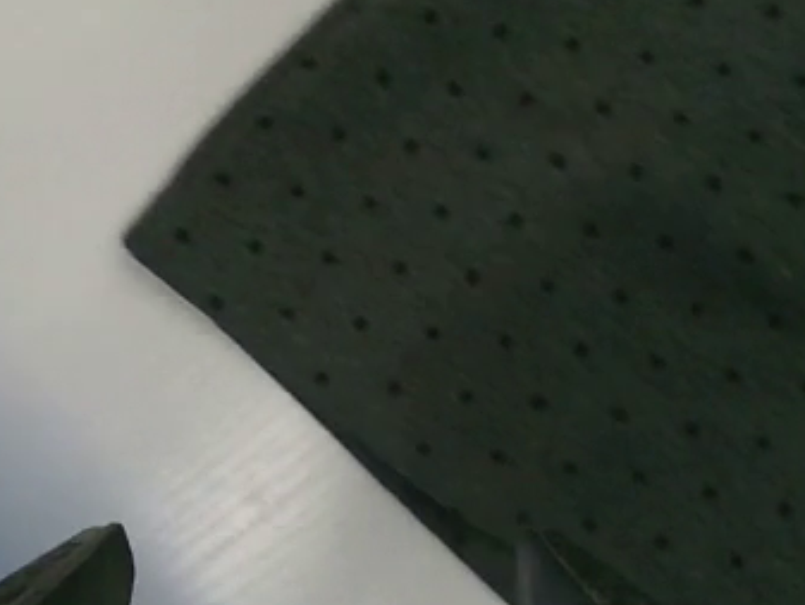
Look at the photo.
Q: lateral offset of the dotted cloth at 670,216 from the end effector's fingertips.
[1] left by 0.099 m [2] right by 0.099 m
2
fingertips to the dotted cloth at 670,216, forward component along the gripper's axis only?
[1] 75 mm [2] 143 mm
2
